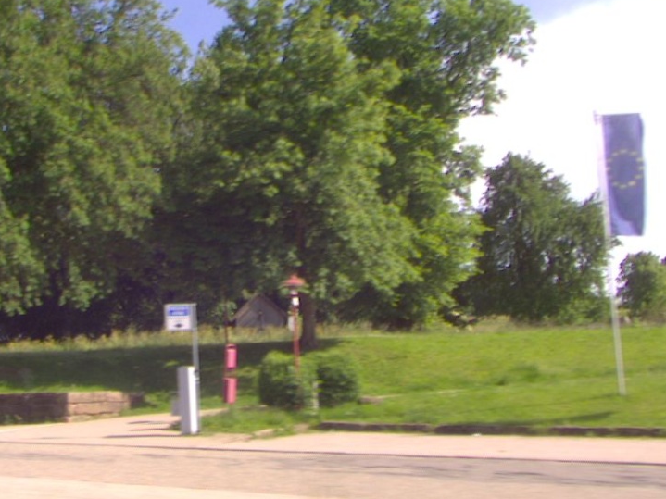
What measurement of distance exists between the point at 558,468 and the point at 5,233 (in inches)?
671

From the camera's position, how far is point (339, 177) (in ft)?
107

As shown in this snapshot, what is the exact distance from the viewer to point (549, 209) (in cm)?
7439

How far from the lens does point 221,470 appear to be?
47.9ft

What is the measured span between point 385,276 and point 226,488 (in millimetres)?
19776

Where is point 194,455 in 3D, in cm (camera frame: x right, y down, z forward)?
(-267, 385, 1737)

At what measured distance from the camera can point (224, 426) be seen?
71.2ft

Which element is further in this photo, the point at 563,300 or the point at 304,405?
the point at 563,300

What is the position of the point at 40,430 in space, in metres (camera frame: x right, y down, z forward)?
(-7.76, 4.56, 23.05)

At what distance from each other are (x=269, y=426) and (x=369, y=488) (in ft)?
33.0

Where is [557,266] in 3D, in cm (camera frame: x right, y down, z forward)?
(1603, 138, 7147)

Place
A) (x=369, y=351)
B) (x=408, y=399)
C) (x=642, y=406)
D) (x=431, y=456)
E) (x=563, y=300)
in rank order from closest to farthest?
(x=431, y=456)
(x=642, y=406)
(x=408, y=399)
(x=369, y=351)
(x=563, y=300)

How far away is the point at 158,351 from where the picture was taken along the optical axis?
1424 inches

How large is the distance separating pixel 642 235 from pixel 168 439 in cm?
1353

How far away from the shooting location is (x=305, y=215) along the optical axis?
1284 inches

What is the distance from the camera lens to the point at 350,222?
30864mm

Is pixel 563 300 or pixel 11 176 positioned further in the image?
pixel 563 300

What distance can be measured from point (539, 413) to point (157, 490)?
14337 mm

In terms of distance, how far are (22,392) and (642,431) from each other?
658 inches

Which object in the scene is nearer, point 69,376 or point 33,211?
point 33,211

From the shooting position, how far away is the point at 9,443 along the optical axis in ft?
64.9

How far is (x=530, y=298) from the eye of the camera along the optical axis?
7343 centimetres

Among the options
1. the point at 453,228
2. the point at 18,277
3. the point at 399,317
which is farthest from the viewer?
the point at 399,317
